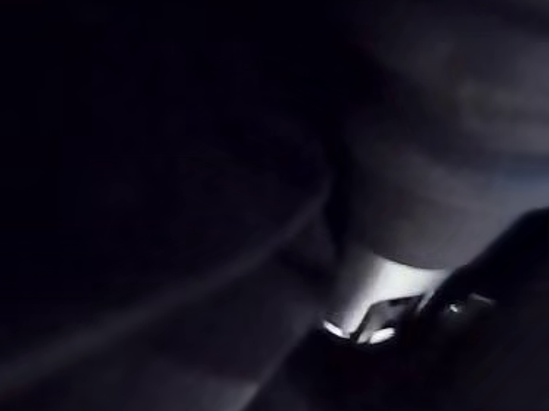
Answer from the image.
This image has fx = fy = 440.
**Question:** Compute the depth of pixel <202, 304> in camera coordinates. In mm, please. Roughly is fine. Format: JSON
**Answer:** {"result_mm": 66}

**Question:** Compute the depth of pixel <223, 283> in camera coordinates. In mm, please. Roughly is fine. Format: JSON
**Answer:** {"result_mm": 68}

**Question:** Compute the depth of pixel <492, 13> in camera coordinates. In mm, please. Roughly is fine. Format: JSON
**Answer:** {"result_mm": 64}

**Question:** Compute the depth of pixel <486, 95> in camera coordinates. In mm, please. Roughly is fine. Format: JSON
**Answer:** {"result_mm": 67}

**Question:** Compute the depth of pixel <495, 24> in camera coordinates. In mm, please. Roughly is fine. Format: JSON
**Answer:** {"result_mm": 64}

